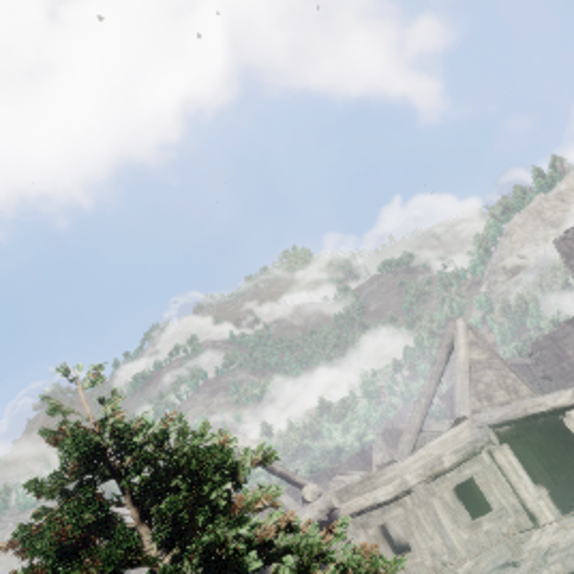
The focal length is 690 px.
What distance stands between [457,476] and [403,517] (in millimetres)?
1877

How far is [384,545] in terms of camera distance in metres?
17.2

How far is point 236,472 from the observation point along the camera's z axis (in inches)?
334

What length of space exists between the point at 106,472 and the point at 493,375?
1450 cm

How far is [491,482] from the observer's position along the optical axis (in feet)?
51.6

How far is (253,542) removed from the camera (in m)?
8.41

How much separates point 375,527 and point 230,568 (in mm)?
10195

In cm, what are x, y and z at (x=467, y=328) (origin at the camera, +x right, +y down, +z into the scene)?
(562, 135, 2050)

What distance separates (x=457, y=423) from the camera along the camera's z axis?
16392mm

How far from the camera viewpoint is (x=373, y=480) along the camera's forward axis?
17.4 metres

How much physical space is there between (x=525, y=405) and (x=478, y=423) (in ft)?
3.99

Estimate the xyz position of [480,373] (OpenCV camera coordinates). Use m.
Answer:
(5.74, 2.60, 19.45)

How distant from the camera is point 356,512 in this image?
1759 cm

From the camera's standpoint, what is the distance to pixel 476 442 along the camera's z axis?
1593cm

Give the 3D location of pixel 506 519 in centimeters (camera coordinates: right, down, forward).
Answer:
(517, 548, 1531)

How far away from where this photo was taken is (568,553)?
12.6 metres
